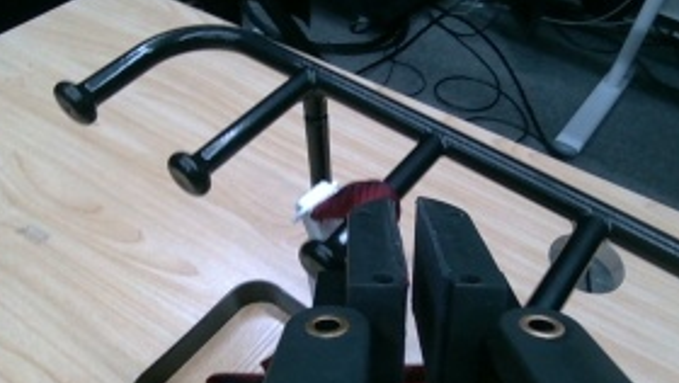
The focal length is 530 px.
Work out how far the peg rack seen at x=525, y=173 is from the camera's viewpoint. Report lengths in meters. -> Roughly 0.131 m
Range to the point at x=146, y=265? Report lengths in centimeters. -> Roughly 34.1 cm
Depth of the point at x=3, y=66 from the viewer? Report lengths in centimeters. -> Roughly 48.8 cm
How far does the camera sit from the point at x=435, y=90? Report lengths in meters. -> Roughly 1.548 m
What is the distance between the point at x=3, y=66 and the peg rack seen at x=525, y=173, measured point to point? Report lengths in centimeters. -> Roughly 50.8 cm
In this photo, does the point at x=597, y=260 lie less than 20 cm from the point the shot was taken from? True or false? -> False
